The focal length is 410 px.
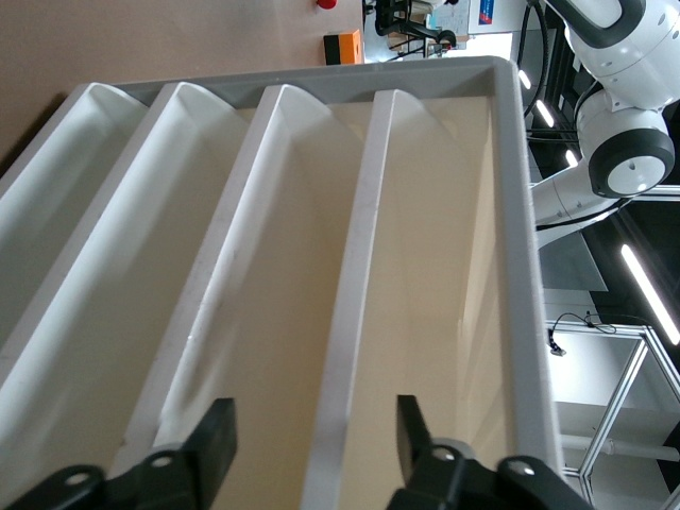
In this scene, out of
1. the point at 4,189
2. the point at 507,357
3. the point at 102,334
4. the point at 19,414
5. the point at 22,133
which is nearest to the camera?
the point at 507,357

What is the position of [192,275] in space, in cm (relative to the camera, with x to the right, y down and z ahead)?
(-6.5, 0.7, 17.9)

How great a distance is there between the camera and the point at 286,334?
234mm

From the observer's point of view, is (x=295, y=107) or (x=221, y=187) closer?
(x=295, y=107)

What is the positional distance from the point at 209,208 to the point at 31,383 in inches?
5.73

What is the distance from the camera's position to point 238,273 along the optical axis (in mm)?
198

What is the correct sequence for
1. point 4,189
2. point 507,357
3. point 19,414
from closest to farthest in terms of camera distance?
point 507,357 → point 19,414 → point 4,189

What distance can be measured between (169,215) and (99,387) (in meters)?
0.104

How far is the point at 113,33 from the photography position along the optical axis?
31.3 cm

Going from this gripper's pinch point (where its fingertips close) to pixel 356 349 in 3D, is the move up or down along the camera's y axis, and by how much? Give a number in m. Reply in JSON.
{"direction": "up", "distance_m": 0.028}

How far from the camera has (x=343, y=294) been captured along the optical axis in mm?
169

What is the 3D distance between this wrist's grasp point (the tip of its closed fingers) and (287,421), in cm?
7.0

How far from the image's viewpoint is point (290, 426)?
22.8 cm

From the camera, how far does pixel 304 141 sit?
0.875ft

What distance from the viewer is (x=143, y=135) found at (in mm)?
239

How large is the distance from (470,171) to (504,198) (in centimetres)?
9.9

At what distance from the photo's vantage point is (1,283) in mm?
219

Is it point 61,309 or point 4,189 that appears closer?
point 61,309

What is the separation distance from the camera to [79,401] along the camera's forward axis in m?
0.190

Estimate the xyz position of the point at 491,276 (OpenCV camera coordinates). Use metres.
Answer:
(0.063, 0.007, 0.175)

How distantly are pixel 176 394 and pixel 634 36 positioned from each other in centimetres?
56.8

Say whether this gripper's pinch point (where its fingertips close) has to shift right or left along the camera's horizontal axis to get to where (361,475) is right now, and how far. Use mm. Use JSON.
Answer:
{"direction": "right", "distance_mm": 20}

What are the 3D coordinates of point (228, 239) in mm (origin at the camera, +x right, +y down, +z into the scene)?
(-53, -9, 192)

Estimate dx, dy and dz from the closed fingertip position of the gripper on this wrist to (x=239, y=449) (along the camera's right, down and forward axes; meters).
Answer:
(-0.036, 0.023, 0.019)

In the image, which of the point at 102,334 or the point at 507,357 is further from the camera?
the point at 102,334

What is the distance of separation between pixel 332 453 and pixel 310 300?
139mm

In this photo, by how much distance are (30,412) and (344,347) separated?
0.137 meters
